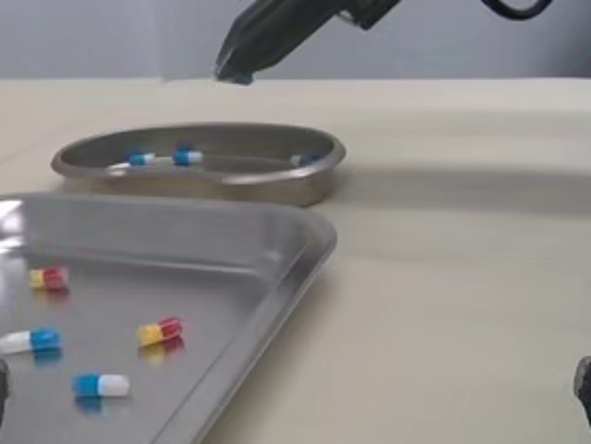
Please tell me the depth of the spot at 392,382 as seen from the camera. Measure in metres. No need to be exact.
0.28 metres, roughly.
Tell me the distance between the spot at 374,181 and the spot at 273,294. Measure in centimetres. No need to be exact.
Roughly 19 centimetres.
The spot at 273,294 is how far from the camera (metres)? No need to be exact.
The camera is 0.30 metres from the spot at 273,294.
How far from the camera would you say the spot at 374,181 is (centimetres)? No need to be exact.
I'd say 48 centimetres.
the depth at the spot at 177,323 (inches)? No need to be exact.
13 inches or so.
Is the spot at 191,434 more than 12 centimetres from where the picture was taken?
yes
